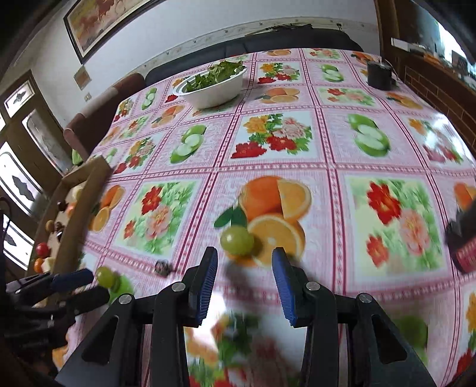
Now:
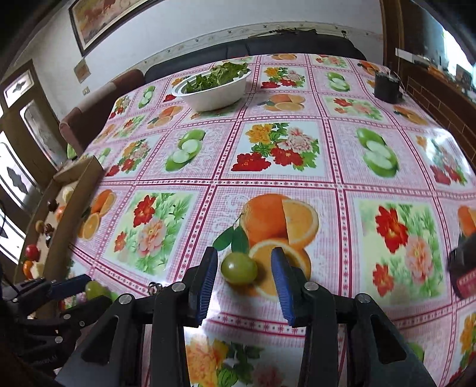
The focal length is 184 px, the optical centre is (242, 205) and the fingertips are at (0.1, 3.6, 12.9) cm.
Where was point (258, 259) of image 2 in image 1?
[256, 233]
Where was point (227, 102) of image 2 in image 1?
[226, 99]
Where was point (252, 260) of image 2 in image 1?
[250, 234]
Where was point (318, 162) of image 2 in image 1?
[311, 146]
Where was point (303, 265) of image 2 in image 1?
[297, 236]
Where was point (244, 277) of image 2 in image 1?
[242, 248]
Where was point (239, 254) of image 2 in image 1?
[238, 228]
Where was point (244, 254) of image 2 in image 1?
[243, 228]
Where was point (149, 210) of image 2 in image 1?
[156, 199]
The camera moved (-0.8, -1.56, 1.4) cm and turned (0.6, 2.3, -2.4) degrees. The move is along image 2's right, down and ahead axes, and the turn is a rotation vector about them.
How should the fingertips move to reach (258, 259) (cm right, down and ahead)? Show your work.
In image 1: (256, 233)
Lens distortion: small
Corrected for the turn = (256, 233) rotated by (-0.6, -2.3, 2.4) degrees = (247, 235)
Shift in y = 235 - 259 = -24 px
Pixels from centre = 235 - 205 = 30 px
Depth = (focal length * move down - pixels from centre * move ahead) / shift = (184 * (-1.56) - 30 * 1.4) / (-24) = (-287.04 - 42) / (-24) = -329.04 / (-24) = 13.7 cm
Right of the camera: about 1.2 cm
Down from the camera: about 4.2 cm
Offset = (right, down, depth) - fingertips = (1.2, 4.2, 13.7) - (0.1, 3.6, 12.9) = (1.1, 0.6, 0.8) cm
Would closing now pinch that exact spot? maybe
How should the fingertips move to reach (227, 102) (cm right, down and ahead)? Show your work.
In image 1: (226, 99)
Lens distortion: too large to triangulate
Depth: about 27.7 cm
Right of the camera: about -2.6 cm
Down from the camera: about -17.4 cm
Offset = (right, down, depth) - fingertips = (-2.6, -17.4, 27.7) - (0.1, 3.6, 12.9) = (-2.7, -21.0, 14.8) cm
Would closing now pinch that exact spot? no
